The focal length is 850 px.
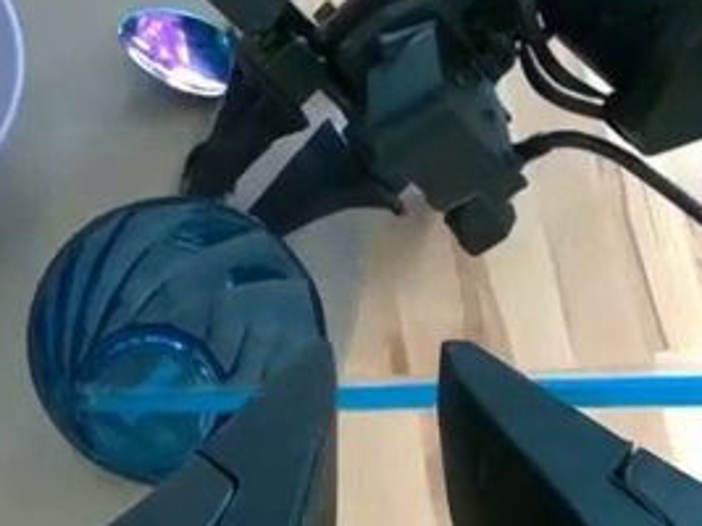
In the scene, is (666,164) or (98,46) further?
(666,164)

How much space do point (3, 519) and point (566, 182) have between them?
31.5cm

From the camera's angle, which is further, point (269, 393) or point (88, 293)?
point (88, 293)

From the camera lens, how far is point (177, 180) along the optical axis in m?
0.390

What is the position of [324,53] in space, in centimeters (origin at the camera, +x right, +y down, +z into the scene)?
(-1.0, -8.0, 32.6)

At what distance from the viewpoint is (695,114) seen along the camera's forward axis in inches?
11.67

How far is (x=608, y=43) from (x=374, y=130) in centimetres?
8.6

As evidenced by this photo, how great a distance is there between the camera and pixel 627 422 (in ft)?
1.379

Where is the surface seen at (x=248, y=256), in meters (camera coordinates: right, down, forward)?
(-0.033, -0.002, 0.271)

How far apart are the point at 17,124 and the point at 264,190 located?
0.115 meters

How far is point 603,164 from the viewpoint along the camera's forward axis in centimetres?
47.2

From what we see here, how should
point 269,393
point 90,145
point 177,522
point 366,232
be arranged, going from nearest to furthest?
point 177,522 → point 269,393 → point 90,145 → point 366,232

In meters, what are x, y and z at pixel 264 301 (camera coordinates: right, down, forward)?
(-0.028, 0.012, 0.277)

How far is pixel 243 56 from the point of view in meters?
0.322

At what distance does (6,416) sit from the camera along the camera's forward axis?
334mm

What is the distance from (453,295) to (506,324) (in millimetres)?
30

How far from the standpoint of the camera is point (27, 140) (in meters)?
0.375

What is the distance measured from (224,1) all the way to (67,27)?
0.469ft

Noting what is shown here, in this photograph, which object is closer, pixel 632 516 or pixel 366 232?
pixel 632 516

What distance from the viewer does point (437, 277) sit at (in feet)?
1.366

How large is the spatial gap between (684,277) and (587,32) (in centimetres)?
20.6

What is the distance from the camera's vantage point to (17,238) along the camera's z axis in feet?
1.178

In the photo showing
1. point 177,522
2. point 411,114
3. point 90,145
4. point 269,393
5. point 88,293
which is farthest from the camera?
point 90,145
